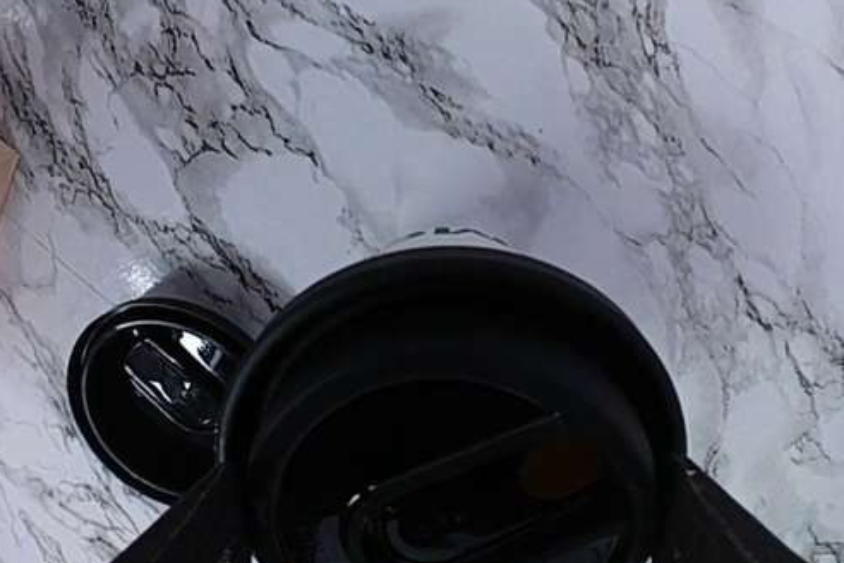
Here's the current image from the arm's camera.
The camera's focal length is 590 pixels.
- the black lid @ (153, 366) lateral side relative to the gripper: left
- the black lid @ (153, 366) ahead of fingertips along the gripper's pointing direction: 9.2cm
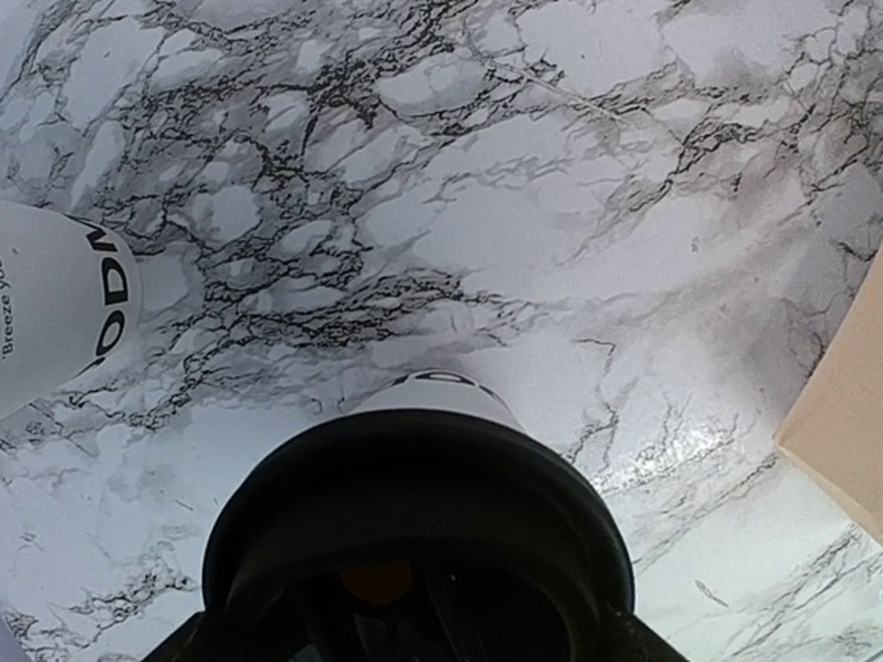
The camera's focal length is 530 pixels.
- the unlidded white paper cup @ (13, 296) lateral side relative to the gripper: left
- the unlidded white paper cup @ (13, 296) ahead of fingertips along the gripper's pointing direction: 5.5cm
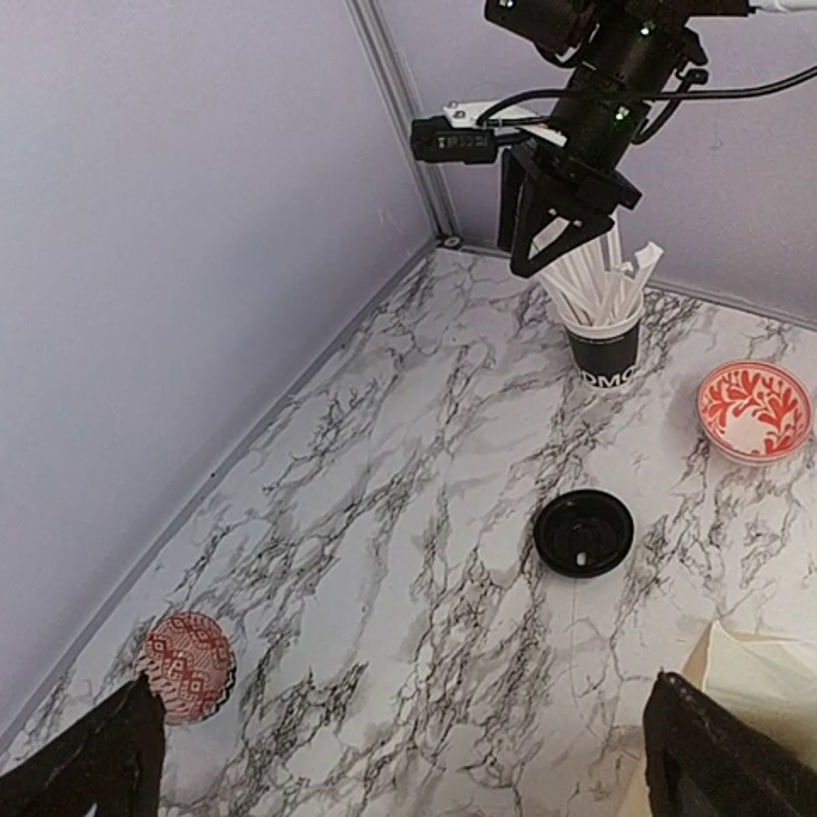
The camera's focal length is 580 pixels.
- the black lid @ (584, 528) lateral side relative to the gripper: right
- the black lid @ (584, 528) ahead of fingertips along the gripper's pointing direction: 35.3cm
